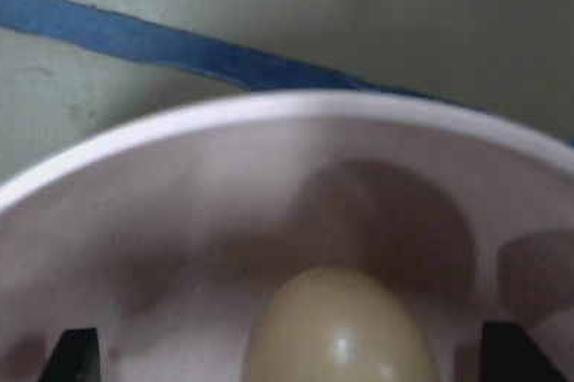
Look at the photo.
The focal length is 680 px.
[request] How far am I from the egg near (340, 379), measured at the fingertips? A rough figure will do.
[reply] about 1in
